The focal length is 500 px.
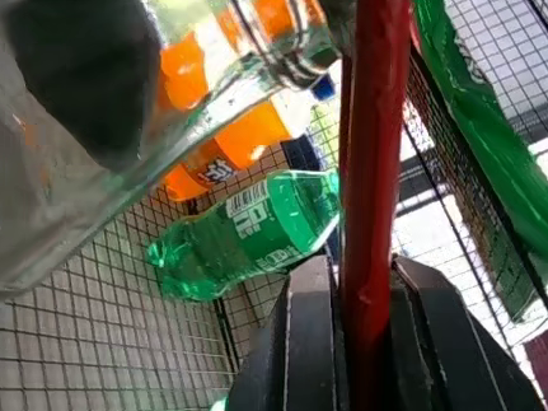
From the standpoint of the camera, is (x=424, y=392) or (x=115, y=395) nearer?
(x=424, y=392)

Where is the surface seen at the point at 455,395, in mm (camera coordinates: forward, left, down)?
(59, -22, 23)

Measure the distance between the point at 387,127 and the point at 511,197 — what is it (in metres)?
0.135

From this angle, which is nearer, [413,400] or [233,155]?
[413,400]

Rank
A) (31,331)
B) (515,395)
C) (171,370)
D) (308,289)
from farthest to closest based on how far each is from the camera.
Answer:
(171,370) > (31,331) > (308,289) > (515,395)

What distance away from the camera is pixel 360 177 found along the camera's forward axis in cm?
6.5

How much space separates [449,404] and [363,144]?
0.110ft

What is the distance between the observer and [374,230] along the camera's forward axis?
6.7 cm

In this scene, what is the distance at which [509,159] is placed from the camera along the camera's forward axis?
18.0 centimetres

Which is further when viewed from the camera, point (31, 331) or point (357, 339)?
point (31, 331)

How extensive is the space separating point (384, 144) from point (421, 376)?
0.099ft

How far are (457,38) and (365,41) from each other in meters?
0.180

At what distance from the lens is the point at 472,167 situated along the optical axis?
19.5 cm

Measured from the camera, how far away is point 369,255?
0.068 meters

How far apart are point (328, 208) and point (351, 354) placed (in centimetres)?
26.9

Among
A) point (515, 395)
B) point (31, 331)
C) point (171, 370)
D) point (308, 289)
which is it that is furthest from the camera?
point (171, 370)

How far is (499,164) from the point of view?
182mm

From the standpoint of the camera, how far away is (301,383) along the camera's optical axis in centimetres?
6.2

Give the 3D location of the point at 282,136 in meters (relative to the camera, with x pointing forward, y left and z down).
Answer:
(0.385, -0.007, -0.052)

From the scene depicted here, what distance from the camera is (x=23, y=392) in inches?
8.32

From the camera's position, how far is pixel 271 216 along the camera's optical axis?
1.049ft

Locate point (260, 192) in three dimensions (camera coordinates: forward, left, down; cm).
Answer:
(32.7, 0.8, -0.8)

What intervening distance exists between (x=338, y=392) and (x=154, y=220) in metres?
0.338
